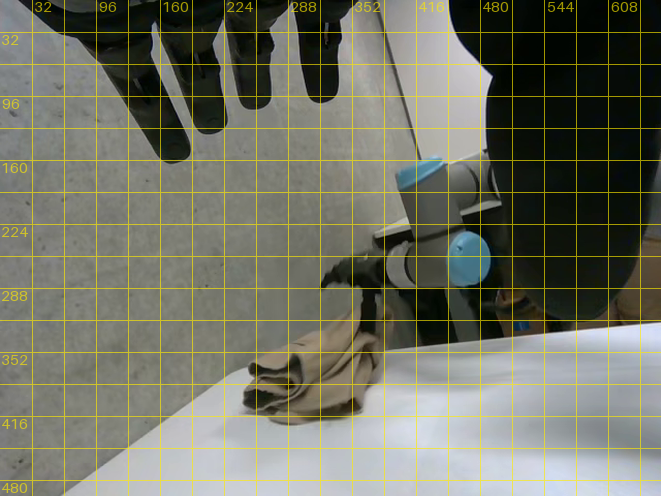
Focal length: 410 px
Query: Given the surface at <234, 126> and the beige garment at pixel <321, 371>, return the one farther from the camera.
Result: The surface at <234, 126>
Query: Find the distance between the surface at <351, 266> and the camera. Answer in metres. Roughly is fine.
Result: 0.66 m
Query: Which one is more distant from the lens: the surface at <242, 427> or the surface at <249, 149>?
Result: The surface at <249, 149>
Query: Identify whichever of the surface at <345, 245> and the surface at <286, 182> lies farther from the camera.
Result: The surface at <345, 245>
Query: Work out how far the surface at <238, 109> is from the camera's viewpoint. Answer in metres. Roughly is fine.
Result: 1.17 m
